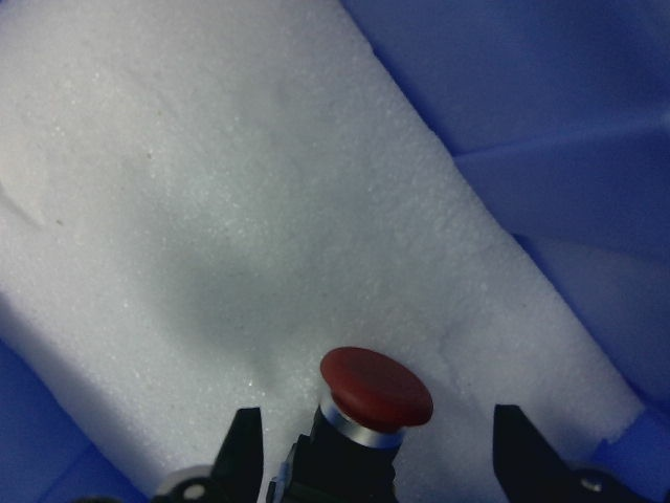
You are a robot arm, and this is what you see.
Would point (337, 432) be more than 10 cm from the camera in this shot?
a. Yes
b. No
a
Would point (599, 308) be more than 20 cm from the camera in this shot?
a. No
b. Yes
a
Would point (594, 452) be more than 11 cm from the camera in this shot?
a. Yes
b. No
a
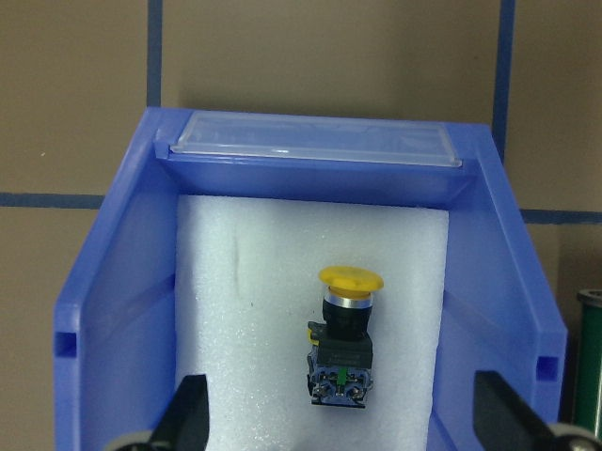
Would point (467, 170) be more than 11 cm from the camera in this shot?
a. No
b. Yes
b
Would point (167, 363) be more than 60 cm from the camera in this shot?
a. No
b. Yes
a
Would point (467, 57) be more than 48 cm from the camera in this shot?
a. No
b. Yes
a
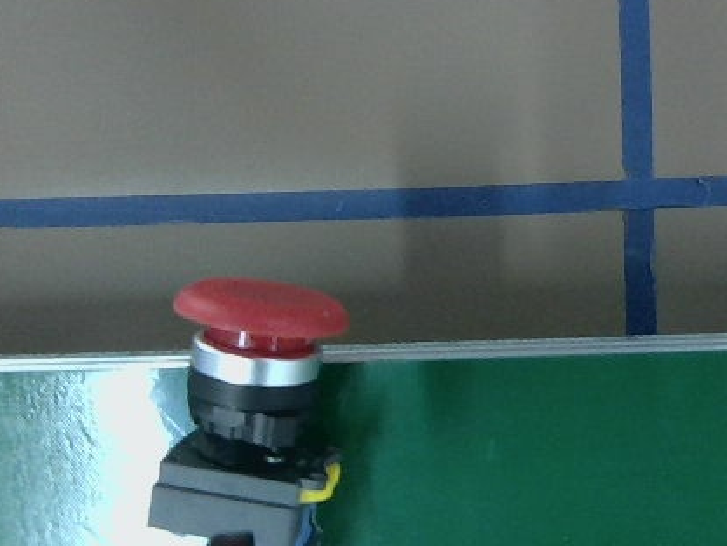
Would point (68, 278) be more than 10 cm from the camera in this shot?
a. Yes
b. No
a
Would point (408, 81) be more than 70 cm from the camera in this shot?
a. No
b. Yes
a
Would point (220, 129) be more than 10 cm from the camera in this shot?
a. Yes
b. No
a
